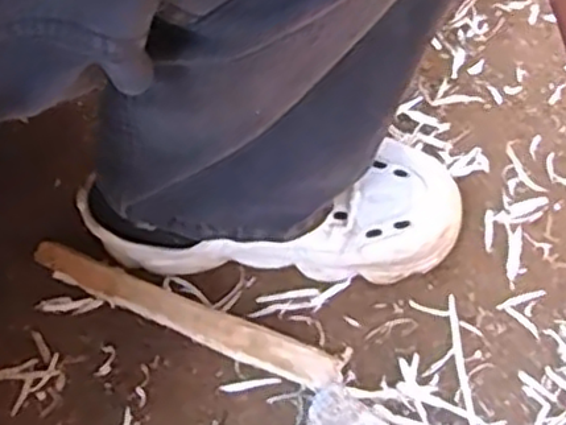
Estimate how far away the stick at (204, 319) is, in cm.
61.4
